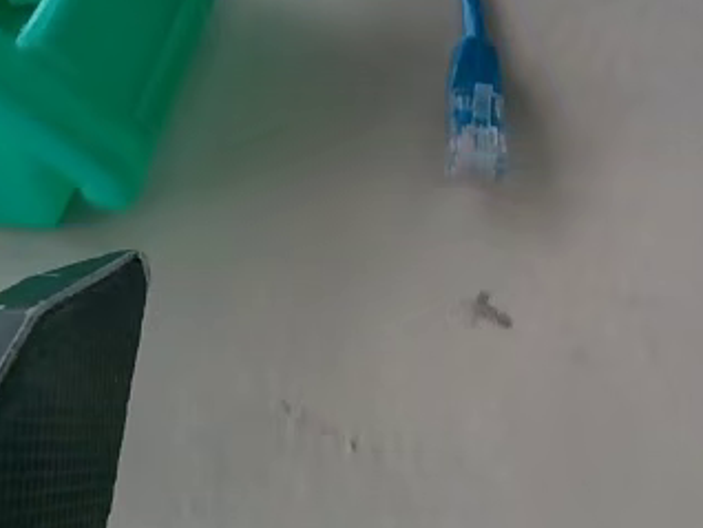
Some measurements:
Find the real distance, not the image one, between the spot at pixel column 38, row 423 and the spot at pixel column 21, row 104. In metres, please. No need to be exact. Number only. 0.08
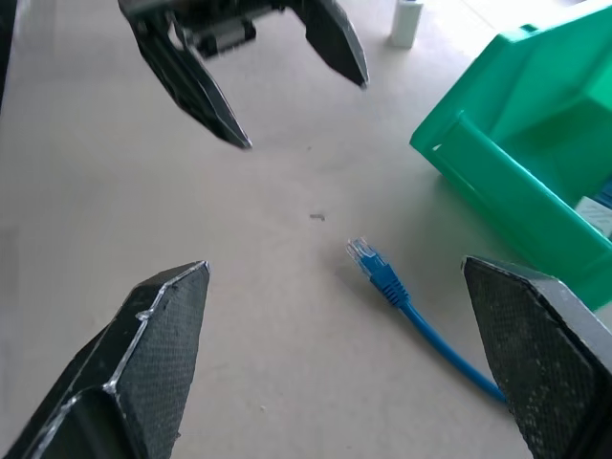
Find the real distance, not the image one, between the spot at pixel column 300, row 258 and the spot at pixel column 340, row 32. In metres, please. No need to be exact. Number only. 0.12
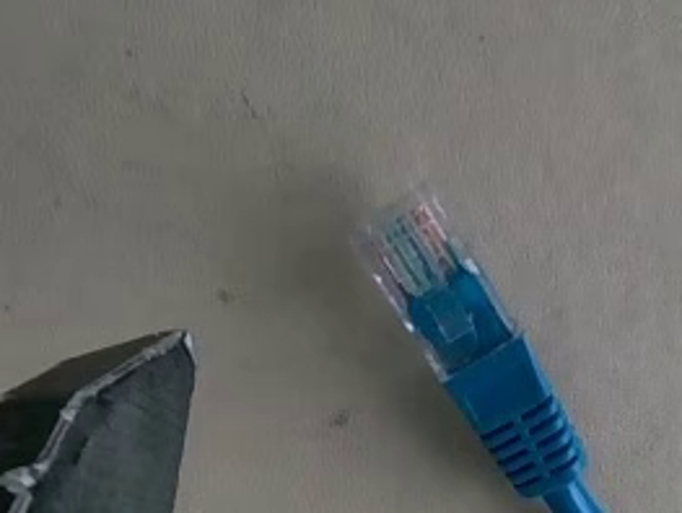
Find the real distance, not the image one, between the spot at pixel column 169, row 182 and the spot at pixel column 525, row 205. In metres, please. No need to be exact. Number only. 0.05
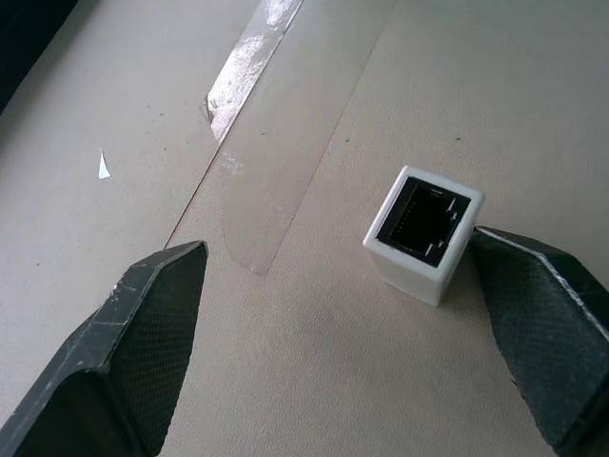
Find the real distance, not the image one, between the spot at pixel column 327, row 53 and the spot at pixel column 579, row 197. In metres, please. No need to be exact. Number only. 0.09
